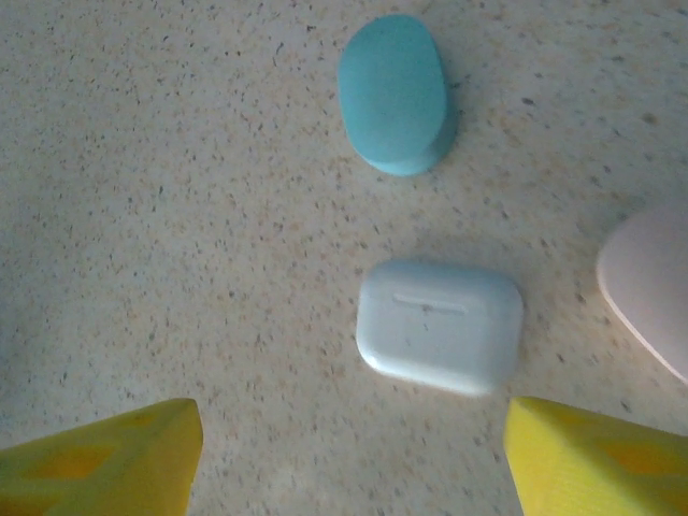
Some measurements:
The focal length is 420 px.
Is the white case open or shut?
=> Shut
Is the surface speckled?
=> Yes, the surface is covered in small specks.
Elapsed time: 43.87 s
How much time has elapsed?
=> 43.87 seconds have elapsed.
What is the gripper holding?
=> Nothing
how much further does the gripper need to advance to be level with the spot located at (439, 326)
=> about 2.1 inches
